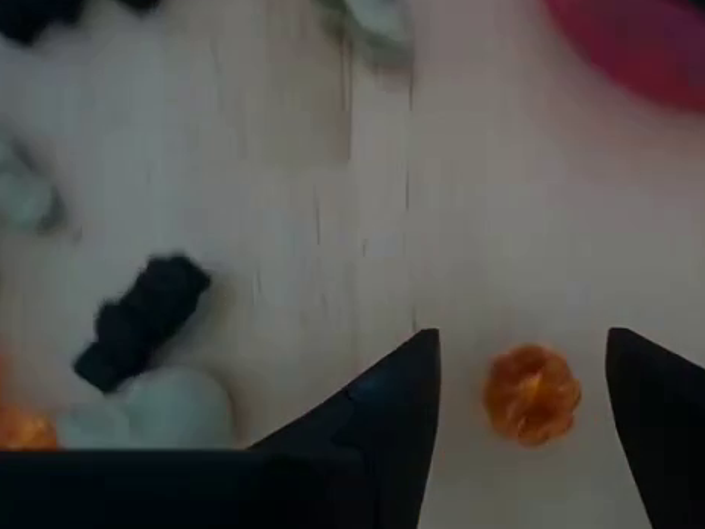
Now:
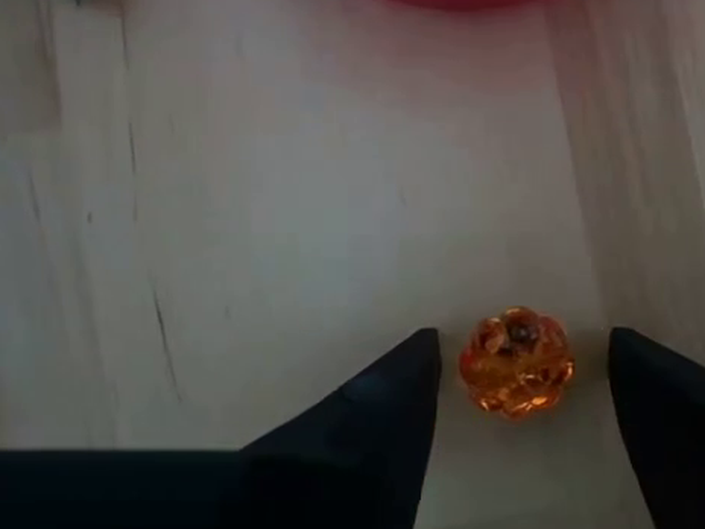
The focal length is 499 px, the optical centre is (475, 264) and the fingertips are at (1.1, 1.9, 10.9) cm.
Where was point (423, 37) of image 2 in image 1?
[652, 127]
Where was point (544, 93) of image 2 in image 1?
out of view
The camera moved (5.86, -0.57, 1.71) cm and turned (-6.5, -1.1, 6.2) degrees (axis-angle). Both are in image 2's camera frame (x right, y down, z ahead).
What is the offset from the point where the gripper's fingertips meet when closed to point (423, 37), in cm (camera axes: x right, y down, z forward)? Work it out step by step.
Match in image 1: (652, 127)
Lens distortion: small
Without the rotation = (652, 127) rotated by (6.5, 1.1, -6.2) degrees = (651, 43)
Parallax in x = 651 - 423 = 228 px
Pixels from centre = 651 - 475 = 176 px
Depth = (focal length · move right - pixels from centre · move ahead) / parallax = (499 · 5.86 - 176 · 1.71) / 228 = (2924.14 - 300.96) / 228 = 2623.18 / 228 = 11.5 cm
Right of the camera = (x - centre x) · depth / focal length = (423 - 475) · 11.5 / 499 = -1.2 cm
Down from the camera = (y - centre y) · depth / focal length = (37 - 264) · 11.5 / 499 = -5.2 cm
From the fingertips = (right, down, depth) - fingertips = (-1.2, -5.2, 11.5) - (1.1, 1.9, 10.9) = (-2.3, -7.1, 0.6) cm
Would the fingertips close on that exact spot? no
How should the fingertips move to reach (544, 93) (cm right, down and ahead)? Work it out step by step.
Match in image 1: out of view, so can't triangulate
Depth ≈ 11.2 cm
Right of the camera = (x - centre x) · depth / focal length = (544 - 475) · 11.2 / 499 = 1.5 cm
Down from the camera = (y - centre y) · depth / focal length = (93 - 264) · 11.2 / 499 = -3.8 cm
From the fingertips = (right, down, depth) - fingertips = (1.5, -3.8, 11.2) - (1.1, 1.9, 10.9) = (0.4, -5.7, 0.3) cm
Would the fingertips close on that exact spot? no
